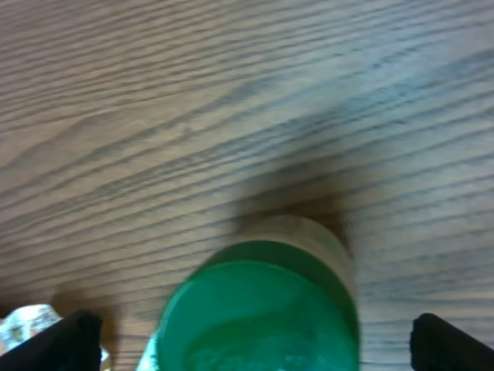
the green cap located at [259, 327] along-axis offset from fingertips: 0.9 cm
